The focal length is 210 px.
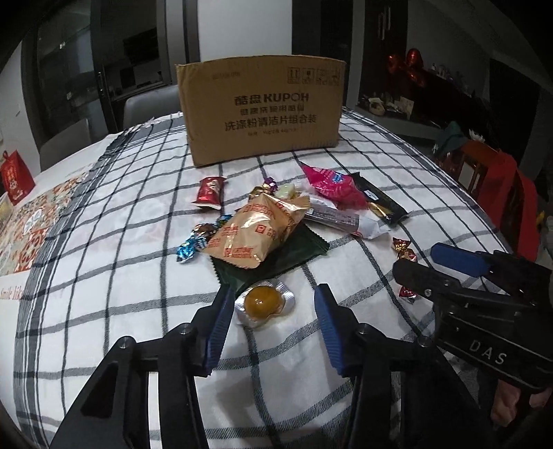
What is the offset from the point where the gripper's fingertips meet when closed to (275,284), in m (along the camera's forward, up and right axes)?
(0.025, -0.002, 0.001)

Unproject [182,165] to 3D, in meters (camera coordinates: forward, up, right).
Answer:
(0.299, 0.109, -0.143)

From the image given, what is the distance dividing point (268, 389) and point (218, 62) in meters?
0.318

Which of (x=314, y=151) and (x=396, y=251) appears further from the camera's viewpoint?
(x=314, y=151)

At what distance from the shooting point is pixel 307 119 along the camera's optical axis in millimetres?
279

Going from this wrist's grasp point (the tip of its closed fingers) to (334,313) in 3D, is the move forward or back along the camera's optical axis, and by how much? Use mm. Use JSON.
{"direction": "back", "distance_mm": 40}

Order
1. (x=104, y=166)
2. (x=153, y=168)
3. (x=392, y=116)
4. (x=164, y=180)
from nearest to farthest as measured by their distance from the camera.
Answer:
(x=164, y=180)
(x=153, y=168)
(x=104, y=166)
(x=392, y=116)

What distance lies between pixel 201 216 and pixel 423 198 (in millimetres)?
290

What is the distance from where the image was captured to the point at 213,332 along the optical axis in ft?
0.261

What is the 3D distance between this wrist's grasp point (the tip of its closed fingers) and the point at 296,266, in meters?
0.047

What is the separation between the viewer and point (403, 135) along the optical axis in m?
2.138

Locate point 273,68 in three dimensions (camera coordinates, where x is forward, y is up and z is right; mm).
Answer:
(208, 211, -1)

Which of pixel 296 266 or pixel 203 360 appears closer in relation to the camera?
pixel 203 360

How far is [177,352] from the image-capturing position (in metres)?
0.061

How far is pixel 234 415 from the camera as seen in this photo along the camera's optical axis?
94mm

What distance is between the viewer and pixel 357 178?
249mm

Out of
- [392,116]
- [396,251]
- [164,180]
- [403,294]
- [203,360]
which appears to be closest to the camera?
[203,360]

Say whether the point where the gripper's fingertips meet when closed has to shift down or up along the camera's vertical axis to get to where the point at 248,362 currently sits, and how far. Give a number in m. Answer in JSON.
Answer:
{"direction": "down", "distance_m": 0.049}

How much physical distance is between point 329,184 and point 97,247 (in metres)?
0.274

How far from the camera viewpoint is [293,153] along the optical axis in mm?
315

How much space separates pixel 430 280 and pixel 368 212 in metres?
0.134

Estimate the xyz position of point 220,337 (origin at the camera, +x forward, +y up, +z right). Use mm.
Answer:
(87, -47, -25)

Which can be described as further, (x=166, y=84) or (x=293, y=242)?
(x=166, y=84)

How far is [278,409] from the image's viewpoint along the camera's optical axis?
98mm

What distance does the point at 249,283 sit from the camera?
0.154 meters

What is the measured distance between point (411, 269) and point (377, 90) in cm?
281.0

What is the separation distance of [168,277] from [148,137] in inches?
17.82
